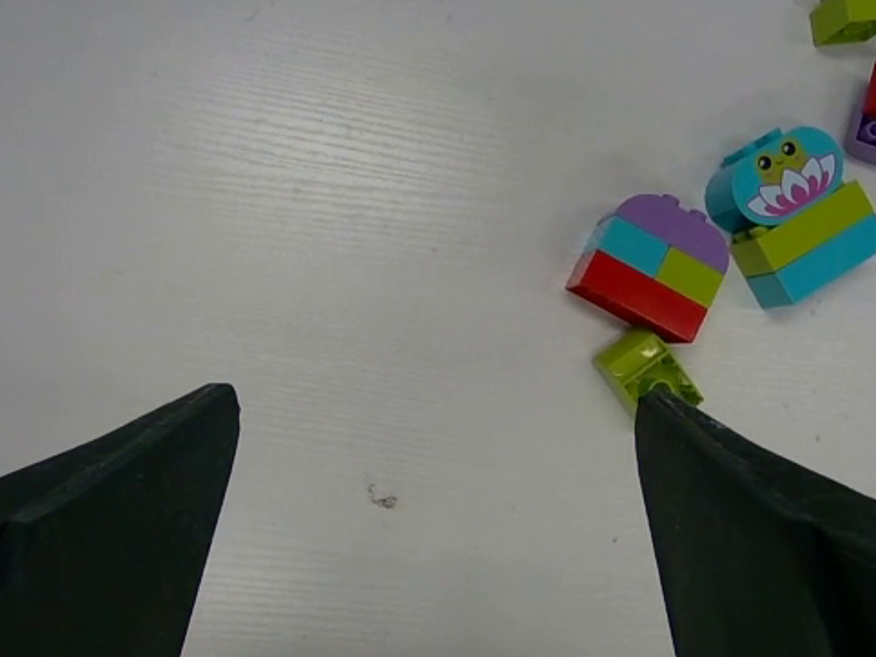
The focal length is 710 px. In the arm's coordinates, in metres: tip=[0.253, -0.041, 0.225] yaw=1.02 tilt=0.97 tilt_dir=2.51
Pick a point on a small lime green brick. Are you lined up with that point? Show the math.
Small lime green brick: at (856, 11)
Where the gripper would land, going straight down: (397, 387)
Error right in the image: about 0.229 m
Error up in the image: about 0.191 m
Image right, in the arm's axes = (cos(yaw), sin(yaw)) = (cos(1.02), sin(1.02)) = (0.523, 0.852)
Image up, in the arm's axes = (-sin(yaw), cos(yaw)) = (-0.852, 0.523)
Move = error right * image right + error up * image up = 0.229 * (0.523, 0.852) + 0.191 * (-0.852, 0.523) = (-0.043, 0.295) m
Target = tip + move = (0.253, -0.041) + (-0.043, 0.295) = (0.210, 0.254) m
Distance to move = sqrt((-0.043)^2 + 0.295^2) = 0.298 m
Lined up (within 0.02 m)? 0.298 >= 0.02, so no
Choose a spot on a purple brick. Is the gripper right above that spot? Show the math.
Purple brick: at (659, 215)
Where the gripper would land, going straight down: (397, 387)
Error right in the image: about 0.124 m
Error up in the image: about 0.083 m
Image right, in the arm's axes = (cos(yaw), sin(yaw)) = (cos(1.02), sin(1.02)) = (0.523, 0.852)
Image up, in the arm's axes = (-sin(yaw), cos(yaw)) = (-0.852, 0.523)
Move = error right * image right + error up * image up = 0.124 * (0.523, 0.852) + 0.083 * (-0.852, 0.523) = (-0.006, 0.149) m
Target = tip + move = (0.253, -0.041) + (-0.006, 0.149) = (0.247, 0.108) m
Distance to move = sqrt((-0.006)^2 + 0.149^2) = 0.149 m
Lined up (within 0.02 m)? 0.149 >= 0.02, so no
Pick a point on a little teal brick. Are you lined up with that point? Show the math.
Little teal brick: at (840, 254)
Where the gripper would land, going straight down: (397, 387)
Error right in the image: about 0.217 m
Error up in the image: about 0.067 m
Image right, in the arm's axes = (cos(yaw), sin(yaw)) = (cos(1.02), sin(1.02)) = (0.523, 0.852)
Image up, in the arm's axes = (-sin(yaw), cos(yaw)) = (-0.852, 0.523)
Move = error right * image right + error up * image up = 0.217 * (0.523, 0.852) + 0.067 * (-0.852, 0.523) = (0.056, 0.220) m
Target = tip + move = (0.253, -0.041) + (0.056, 0.220) = (0.309, 0.179) m
Distance to move = sqrt(0.056^2 + 0.220^2) = 0.227 m
Lined up (within 0.02 m)? 0.227 >= 0.02, so no
